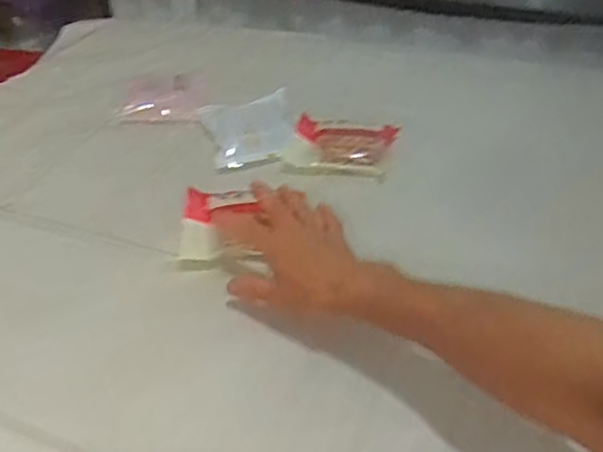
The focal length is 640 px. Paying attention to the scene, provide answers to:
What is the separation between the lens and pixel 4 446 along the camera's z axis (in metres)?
0.453

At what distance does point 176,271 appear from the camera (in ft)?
1.940

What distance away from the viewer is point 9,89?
2.994 ft

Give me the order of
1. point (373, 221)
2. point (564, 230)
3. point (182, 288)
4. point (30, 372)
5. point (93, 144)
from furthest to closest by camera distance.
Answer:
point (564, 230) → point (373, 221) → point (93, 144) → point (182, 288) → point (30, 372)

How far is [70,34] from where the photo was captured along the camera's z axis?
1.070 meters

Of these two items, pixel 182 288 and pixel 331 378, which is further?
pixel 182 288

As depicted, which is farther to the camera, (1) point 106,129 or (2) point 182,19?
(2) point 182,19

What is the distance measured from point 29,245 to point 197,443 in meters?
0.308

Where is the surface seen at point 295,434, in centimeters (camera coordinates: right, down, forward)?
(-0.5, 15.1, 46.2)

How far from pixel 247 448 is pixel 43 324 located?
21.7 centimetres

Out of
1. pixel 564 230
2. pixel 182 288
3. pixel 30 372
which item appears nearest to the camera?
pixel 30 372

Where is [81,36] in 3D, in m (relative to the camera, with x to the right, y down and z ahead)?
(-0.360, -0.310, 1.043)

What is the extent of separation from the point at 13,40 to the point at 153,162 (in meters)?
1.466

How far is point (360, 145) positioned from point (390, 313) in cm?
30.8

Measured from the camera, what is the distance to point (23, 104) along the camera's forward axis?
0.867 m

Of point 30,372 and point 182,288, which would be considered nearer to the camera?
point 30,372

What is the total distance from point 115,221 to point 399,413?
0.362m

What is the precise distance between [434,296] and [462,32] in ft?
3.344

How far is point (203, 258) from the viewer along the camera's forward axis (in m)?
0.594

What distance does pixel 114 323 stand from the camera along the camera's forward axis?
0.535 meters

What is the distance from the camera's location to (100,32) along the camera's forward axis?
104.7 centimetres

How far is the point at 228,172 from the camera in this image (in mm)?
727

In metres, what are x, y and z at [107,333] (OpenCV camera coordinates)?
(-0.161, 0.089, 0.527)
